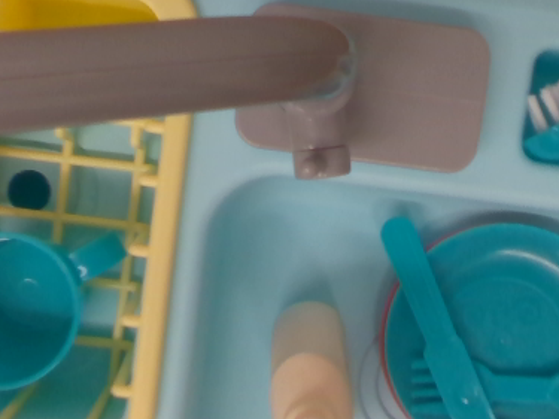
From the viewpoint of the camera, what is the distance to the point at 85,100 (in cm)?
15.4

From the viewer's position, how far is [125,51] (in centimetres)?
15.8

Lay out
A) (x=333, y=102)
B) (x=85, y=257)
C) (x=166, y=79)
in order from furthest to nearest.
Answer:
(x=85, y=257) → (x=333, y=102) → (x=166, y=79)

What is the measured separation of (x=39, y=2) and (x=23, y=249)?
0.102 meters

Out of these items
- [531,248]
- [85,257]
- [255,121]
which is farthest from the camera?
[531,248]

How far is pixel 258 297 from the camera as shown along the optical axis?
0.392m

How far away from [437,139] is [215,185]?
0.080m

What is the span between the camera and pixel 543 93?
12.53 inches

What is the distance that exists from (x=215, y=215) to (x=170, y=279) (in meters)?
0.028

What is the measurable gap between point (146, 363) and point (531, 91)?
0.169 meters

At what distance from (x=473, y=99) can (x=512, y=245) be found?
3.68 inches

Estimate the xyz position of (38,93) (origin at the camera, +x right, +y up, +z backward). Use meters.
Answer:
(-0.040, 0.019, -0.150)

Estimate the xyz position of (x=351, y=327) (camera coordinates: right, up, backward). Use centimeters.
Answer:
(3.1, -5.1, -39.4)

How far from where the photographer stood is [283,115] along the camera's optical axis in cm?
30.5

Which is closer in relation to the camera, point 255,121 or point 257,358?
point 255,121

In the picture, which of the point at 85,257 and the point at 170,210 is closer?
the point at 170,210

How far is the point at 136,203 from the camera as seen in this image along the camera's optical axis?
15.13 inches

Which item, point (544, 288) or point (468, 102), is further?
point (544, 288)

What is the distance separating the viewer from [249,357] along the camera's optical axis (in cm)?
39.5

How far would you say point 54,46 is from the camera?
15.3cm

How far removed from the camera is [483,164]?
32.5 cm

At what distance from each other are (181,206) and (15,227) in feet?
0.328

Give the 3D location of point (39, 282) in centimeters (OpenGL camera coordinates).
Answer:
(-10.0, -3.0, -38.4)
